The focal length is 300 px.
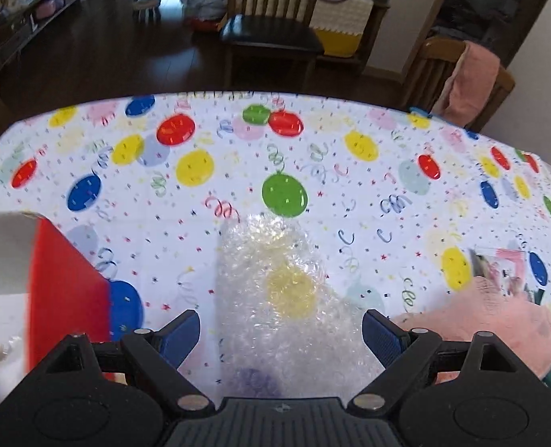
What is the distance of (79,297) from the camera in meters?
0.156

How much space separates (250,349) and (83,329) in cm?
12.1

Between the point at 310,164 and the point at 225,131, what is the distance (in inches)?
3.97

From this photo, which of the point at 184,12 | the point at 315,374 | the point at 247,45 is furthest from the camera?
the point at 184,12

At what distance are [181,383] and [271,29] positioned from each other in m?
1.430

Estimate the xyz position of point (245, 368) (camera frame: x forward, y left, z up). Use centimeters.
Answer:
(20.0, 2.2, -10.5)

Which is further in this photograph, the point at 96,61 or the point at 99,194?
the point at 96,61

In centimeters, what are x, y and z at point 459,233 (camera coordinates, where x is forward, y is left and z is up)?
(29.5, -20.8, -0.9)

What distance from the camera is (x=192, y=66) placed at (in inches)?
63.89

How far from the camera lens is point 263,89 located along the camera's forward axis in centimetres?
146.3

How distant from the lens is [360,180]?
309 mm

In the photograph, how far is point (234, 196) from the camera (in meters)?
0.277

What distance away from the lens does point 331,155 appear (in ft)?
1.057

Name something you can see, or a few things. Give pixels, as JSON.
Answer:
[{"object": "pink mesh pouf", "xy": [496, 315]}]

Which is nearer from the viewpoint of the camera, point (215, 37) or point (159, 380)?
point (159, 380)

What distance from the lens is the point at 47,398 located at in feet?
0.149

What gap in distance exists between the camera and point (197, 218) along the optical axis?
26.0 centimetres

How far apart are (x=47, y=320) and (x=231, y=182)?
0.206m
